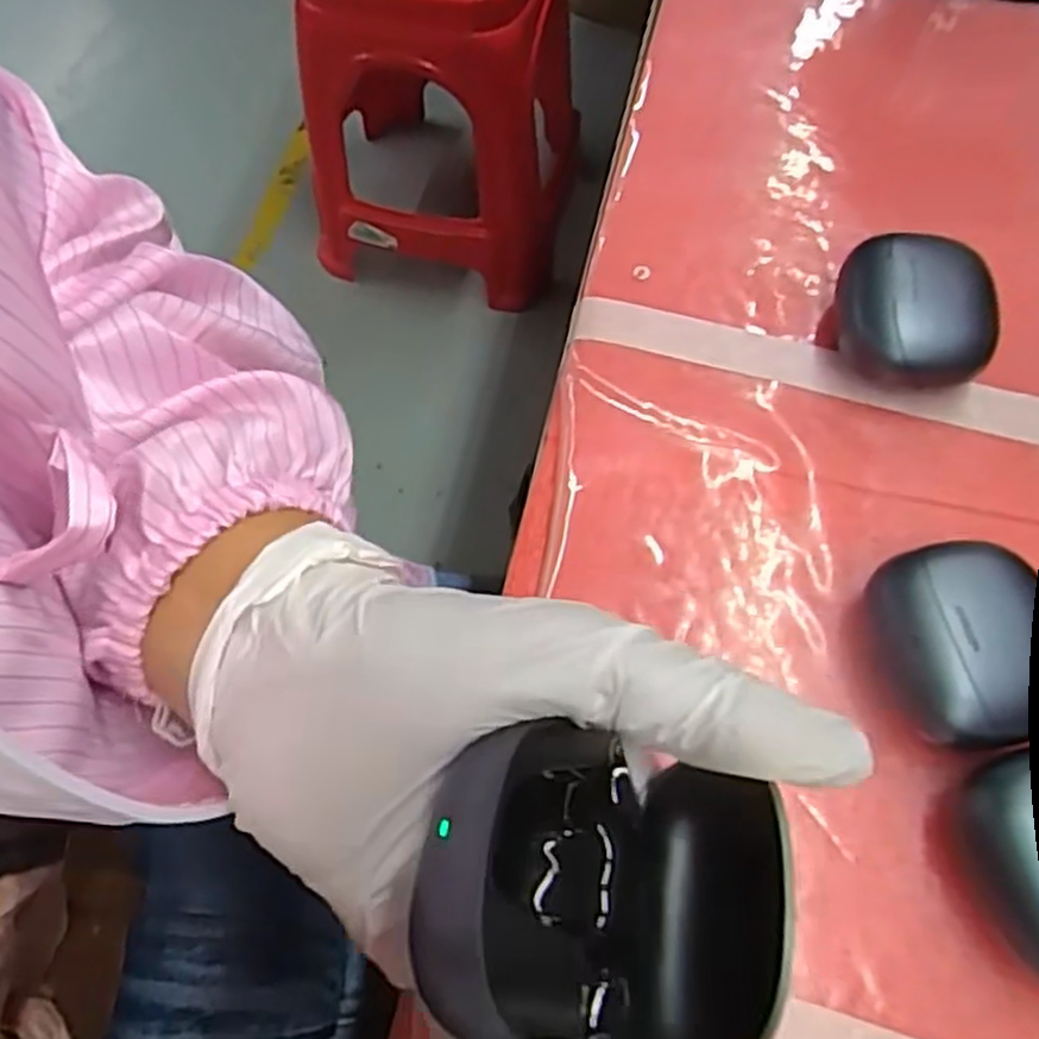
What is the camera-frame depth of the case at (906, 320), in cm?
30.1
